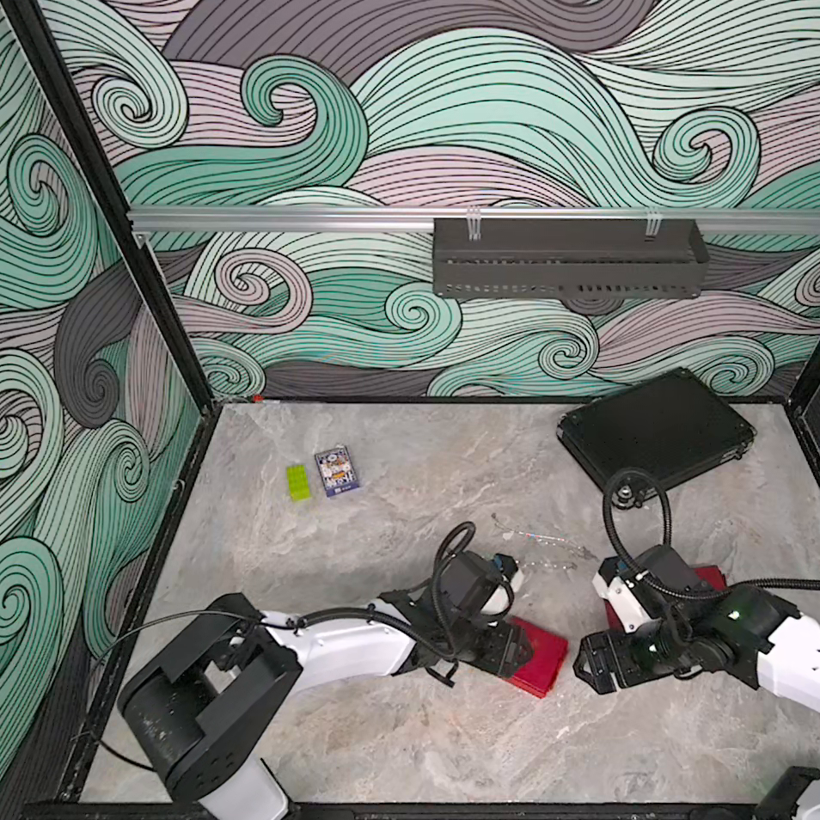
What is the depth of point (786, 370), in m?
1.230
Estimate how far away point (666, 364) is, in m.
1.224
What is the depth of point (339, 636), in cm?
55.5
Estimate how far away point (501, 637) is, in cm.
78.9
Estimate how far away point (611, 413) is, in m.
1.141
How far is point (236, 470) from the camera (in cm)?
113.4
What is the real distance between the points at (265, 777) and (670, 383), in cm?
94.8
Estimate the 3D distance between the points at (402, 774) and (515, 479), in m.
0.508
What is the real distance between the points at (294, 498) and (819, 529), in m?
0.894
